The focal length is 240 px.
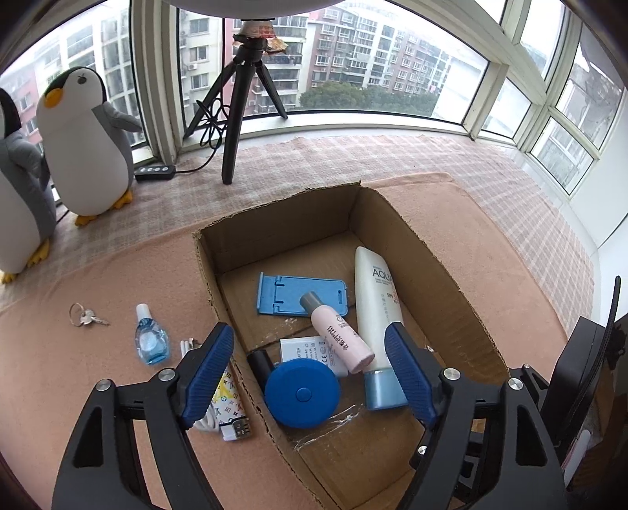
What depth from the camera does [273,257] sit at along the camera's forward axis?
0.752 feet

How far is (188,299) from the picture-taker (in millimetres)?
199

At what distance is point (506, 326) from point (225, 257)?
0.336 m

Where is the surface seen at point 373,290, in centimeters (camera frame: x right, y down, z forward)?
(5.1, 2.4, 18.7)

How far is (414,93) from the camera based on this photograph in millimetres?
464

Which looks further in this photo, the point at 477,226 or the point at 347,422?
the point at 477,226

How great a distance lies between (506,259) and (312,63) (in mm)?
473

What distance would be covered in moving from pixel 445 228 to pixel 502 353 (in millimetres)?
188

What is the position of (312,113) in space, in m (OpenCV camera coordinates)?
(0.005, -0.291, 0.414)

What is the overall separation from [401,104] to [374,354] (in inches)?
23.42

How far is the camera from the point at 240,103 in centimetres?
23.8

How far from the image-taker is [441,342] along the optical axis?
0.189 metres

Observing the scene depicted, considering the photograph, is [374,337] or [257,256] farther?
[257,256]

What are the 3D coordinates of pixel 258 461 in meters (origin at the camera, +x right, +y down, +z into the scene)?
(-0.038, 0.151, 0.132)

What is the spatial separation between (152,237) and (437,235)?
0.350 meters

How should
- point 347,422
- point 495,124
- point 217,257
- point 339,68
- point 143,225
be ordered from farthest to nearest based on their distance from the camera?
1. point 495,124
2. point 339,68
3. point 143,225
4. point 217,257
5. point 347,422

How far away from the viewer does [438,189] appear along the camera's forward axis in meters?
0.357

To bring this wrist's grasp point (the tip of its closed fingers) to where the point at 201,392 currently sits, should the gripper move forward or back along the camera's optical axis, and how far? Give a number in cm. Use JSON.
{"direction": "back", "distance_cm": 6.1}

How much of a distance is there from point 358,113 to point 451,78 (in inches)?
13.86

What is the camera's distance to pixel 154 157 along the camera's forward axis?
0.979 ft

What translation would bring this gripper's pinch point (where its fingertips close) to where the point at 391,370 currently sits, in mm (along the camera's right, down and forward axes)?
(58, 43, 20)

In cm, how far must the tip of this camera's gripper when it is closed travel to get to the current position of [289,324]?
6.7

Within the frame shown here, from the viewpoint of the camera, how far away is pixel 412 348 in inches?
3.39

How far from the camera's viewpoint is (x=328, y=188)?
206 millimetres

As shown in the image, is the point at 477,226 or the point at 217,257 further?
the point at 477,226

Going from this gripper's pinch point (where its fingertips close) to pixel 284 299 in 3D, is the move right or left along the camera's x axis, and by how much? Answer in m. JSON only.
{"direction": "left", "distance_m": 0.021}

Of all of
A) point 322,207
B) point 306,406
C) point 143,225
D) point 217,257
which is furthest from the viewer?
point 143,225
